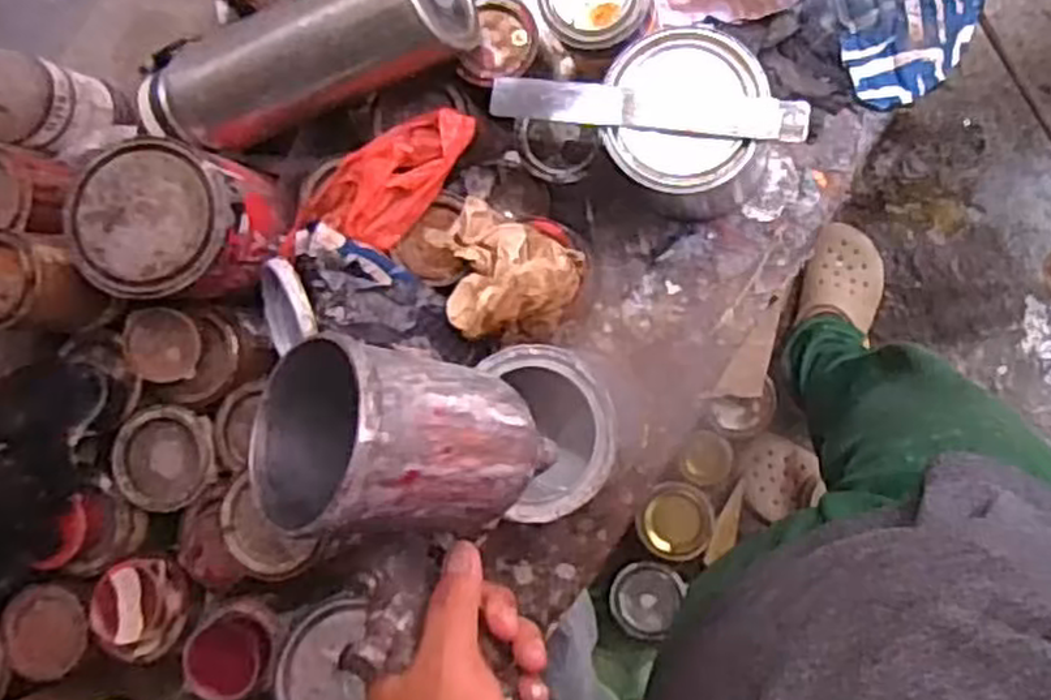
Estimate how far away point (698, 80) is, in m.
0.570
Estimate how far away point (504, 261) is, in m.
0.566
